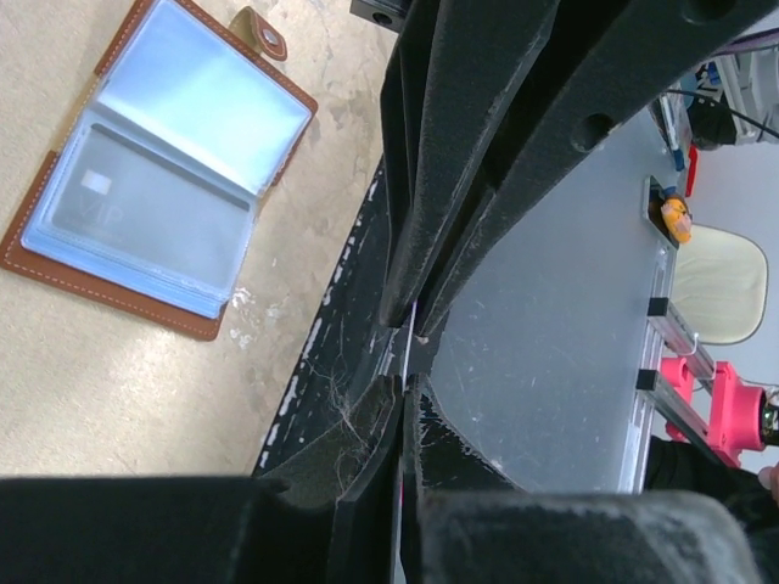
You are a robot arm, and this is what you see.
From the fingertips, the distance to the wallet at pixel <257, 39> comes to 23 cm.
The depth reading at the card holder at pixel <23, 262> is 22 cm.
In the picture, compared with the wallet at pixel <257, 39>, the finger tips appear lower.
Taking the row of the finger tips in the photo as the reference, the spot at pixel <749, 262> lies above it.
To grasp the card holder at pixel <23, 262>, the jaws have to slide left.
